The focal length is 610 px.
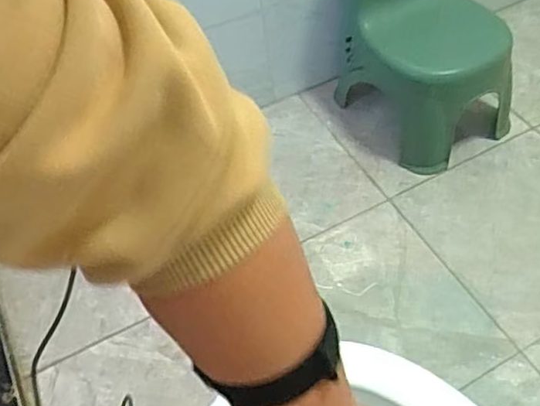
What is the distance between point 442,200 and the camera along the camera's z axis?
4.031 ft

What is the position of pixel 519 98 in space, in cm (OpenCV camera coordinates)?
(57.4, -24.0, 136.6)

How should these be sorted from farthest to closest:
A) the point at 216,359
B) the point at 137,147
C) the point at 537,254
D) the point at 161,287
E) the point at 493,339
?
the point at 537,254, the point at 493,339, the point at 216,359, the point at 161,287, the point at 137,147

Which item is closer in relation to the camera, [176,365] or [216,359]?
[216,359]

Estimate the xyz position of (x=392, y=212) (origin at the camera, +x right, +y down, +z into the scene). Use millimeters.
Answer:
(248, 18, 1224)

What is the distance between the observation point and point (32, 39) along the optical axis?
0.671ft

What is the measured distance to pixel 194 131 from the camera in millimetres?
241

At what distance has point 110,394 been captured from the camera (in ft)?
3.455

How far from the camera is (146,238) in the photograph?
25.3 centimetres

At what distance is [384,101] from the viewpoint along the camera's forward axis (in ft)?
4.182

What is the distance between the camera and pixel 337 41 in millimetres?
1353

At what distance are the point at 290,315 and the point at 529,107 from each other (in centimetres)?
123.8

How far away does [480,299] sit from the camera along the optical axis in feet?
3.555

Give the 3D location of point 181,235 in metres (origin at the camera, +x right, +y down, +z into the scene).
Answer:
(-0.036, 0.013, 0.260)

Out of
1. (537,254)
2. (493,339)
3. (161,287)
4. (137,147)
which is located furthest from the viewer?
(537,254)

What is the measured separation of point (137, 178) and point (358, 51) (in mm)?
1104

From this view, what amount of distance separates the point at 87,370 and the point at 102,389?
4.6 centimetres

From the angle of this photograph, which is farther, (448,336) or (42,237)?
(448,336)

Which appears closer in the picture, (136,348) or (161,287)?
(161,287)

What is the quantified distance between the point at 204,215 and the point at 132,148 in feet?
0.153

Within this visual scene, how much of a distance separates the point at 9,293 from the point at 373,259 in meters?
0.674

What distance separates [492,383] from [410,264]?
10.26 inches

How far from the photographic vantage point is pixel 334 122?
4.584 feet
